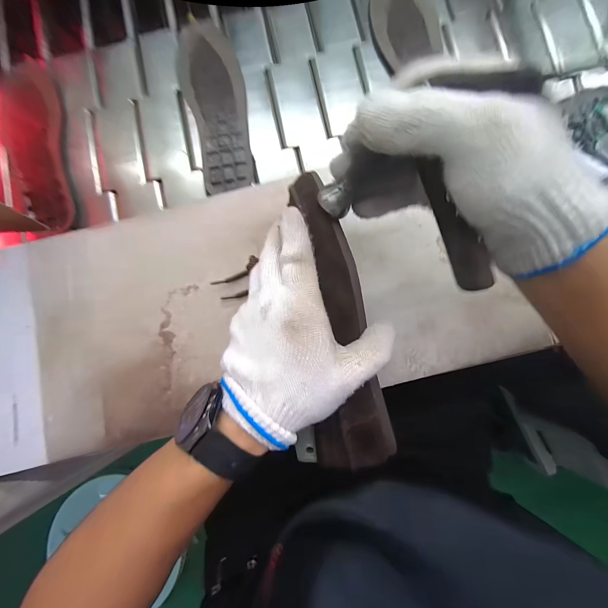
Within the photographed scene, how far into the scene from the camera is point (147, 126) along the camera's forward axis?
15.42 inches

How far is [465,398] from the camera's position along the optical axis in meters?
0.432

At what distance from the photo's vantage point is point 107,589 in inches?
7.28

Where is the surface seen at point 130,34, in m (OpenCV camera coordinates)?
(-0.252, -0.392, 0.407)

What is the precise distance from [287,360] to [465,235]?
14.1 centimetres

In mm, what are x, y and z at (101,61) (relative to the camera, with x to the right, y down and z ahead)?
(-294, -353, 406)

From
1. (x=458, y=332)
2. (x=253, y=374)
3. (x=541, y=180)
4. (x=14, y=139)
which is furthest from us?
(x=14, y=139)

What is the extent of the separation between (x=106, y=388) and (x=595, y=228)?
1.358 ft

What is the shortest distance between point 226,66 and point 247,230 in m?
0.261

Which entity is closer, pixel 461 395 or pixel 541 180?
pixel 541 180

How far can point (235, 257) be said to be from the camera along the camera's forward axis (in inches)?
12.10

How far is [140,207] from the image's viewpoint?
1.239 feet

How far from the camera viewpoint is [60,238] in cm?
31.5

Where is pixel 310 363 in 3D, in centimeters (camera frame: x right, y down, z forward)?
(0.4, 4.0, 18.7)

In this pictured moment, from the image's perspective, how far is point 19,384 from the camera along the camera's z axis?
30.0 cm

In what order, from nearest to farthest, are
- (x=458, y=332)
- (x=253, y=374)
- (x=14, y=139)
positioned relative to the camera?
1. (x=253, y=374)
2. (x=458, y=332)
3. (x=14, y=139)

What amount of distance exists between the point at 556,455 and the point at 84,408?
1195mm

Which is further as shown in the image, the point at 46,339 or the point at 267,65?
the point at 267,65

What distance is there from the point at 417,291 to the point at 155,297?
283mm

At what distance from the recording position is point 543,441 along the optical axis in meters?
0.868

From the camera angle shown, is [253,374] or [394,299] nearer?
[253,374]

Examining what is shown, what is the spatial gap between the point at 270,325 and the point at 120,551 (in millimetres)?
174

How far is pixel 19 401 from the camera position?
0.299 m
